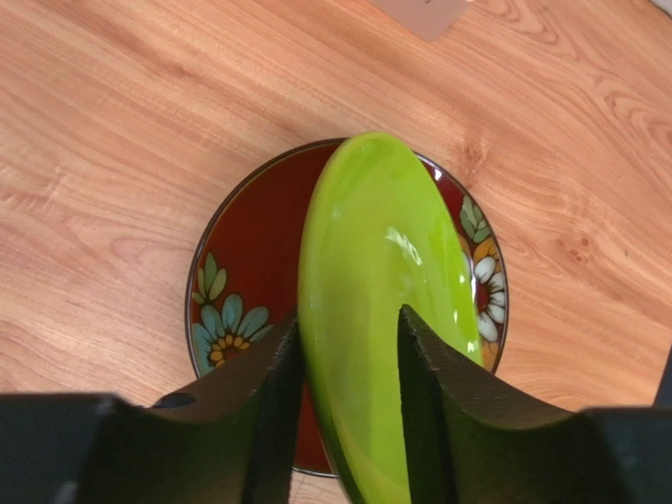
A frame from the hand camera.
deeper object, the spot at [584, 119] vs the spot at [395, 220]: The spot at [584, 119].
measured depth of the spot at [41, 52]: 0.200 m.
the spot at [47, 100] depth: 0.200 m.
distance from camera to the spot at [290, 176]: 0.211 m.
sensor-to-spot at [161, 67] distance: 0.213 m.
